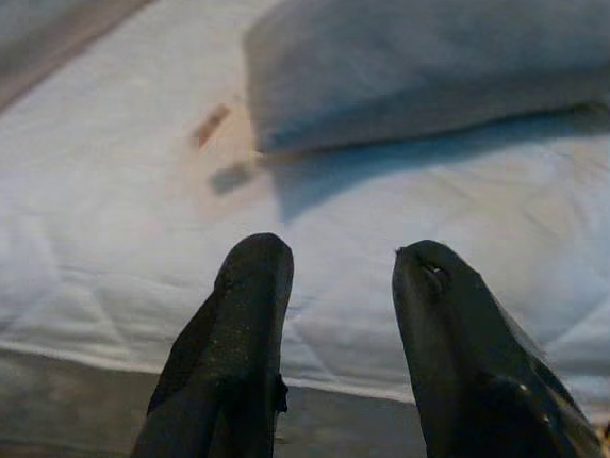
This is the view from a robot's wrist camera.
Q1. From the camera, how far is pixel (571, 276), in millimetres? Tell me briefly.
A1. Estimated at 340 millimetres.

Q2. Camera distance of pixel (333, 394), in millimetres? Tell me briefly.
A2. Close to 390 millimetres.

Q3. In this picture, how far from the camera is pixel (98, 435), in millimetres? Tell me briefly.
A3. I'd say 530 millimetres.

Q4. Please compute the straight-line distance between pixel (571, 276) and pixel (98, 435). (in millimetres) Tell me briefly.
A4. Straight line: 538 millimetres.

